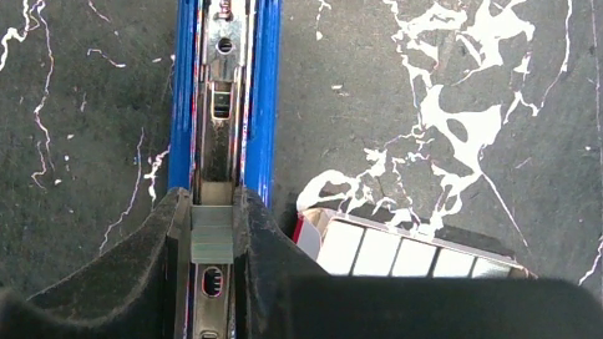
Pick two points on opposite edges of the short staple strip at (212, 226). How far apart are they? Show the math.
True span ≈ 1.7 cm
Edges: (212, 206), (212, 263)
Apparent span = 263 − 206 = 57 px
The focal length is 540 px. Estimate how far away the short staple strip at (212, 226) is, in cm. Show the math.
Distance from the camera = focal length × true span / apparent span = 540 × 1.7 / 57 = 16.1 cm
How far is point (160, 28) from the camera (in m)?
0.176
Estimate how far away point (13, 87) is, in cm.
18.1
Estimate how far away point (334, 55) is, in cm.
17.6
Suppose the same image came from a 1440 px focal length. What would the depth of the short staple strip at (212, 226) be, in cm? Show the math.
Distance from the camera = focal length × true span / apparent span = 1440 × 1.7 / 57 = 42.9 cm
